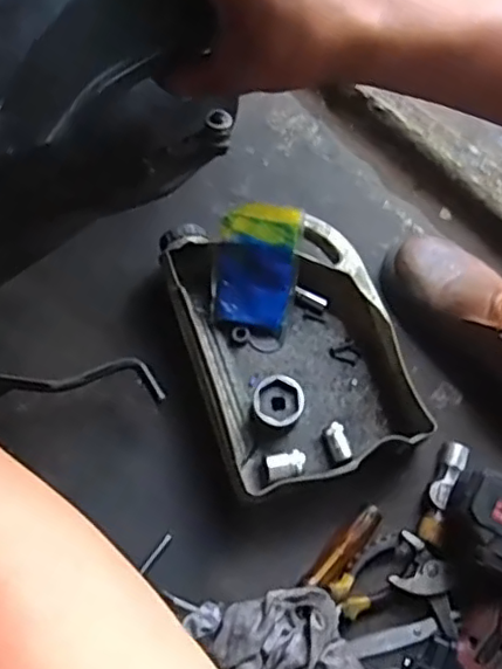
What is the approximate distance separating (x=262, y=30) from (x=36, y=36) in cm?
11.0

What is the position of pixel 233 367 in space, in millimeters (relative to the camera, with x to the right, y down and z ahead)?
(-20, 35, 774)

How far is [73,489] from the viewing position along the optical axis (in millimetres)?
726

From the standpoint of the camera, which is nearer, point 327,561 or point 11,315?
point 327,561

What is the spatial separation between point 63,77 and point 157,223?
0.53m

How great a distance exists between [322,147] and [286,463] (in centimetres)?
42.4

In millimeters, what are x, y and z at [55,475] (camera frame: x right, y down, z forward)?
(-205, 145, 732)

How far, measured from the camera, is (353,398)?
0.77 m

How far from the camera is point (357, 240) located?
83.4 centimetres

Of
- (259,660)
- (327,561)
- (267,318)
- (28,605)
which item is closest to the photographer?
(28,605)

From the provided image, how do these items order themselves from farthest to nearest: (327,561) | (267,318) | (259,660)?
(267,318)
(327,561)
(259,660)

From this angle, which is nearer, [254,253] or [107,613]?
[107,613]

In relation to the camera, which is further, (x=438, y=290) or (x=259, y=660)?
(x=438, y=290)

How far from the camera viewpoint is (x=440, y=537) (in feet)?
2.27

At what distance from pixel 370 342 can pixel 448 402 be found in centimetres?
10.9

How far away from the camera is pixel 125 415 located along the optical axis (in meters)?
0.76

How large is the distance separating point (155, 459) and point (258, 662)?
22.9cm

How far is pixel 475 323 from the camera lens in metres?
0.70

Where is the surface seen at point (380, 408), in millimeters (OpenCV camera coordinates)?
(145, 79, 763)

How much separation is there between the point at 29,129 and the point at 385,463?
0.55 m

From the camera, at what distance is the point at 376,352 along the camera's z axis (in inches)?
30.68

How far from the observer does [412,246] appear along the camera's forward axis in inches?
30.72

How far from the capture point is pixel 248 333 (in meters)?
0.79
